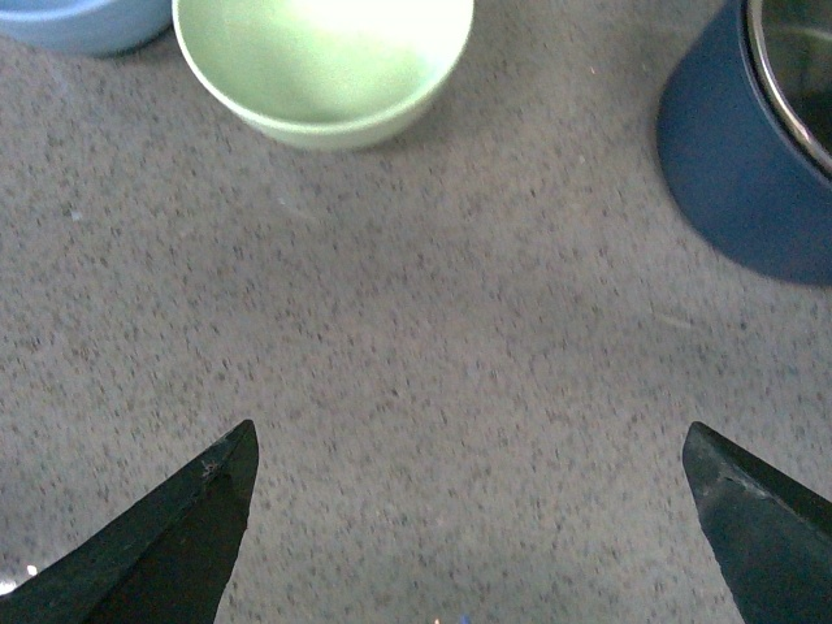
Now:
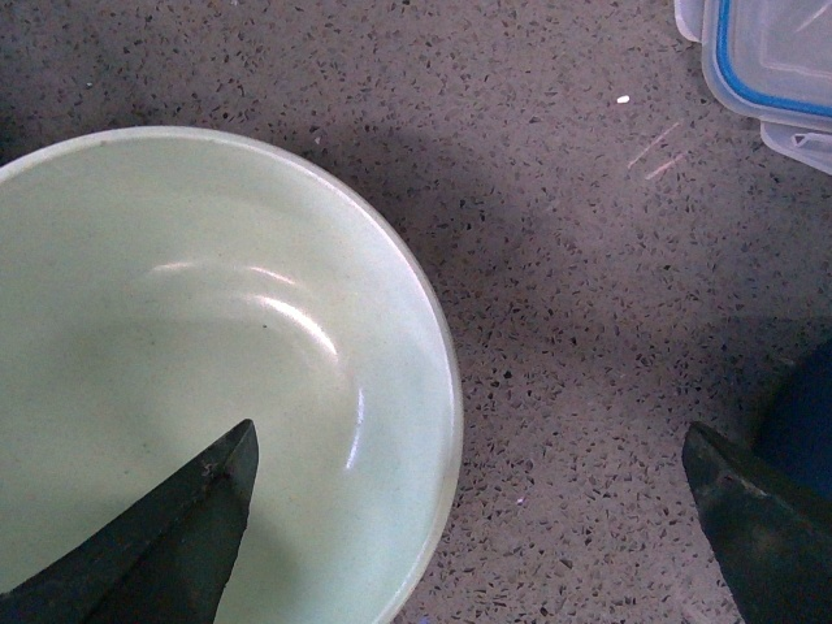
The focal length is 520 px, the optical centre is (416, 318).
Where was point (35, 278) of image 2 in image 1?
out of view
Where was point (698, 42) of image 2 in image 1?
out of view
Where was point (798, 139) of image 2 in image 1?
out of view
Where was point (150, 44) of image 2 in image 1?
out of view
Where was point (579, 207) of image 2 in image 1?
out of view
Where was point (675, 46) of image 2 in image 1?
out of view
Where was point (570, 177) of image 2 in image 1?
out of view
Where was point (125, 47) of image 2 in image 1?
out of view
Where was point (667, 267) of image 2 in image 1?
out of view
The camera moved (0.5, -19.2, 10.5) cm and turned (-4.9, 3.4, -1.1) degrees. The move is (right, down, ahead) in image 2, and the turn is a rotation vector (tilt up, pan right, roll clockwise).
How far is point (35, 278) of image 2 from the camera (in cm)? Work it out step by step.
In image 1: out of view, so can't triangulate
Depth ≈ 13.2 cm
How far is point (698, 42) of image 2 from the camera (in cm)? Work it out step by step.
In image 1: out of view, so can't triangulate
Depth ≈ 18.6 cm
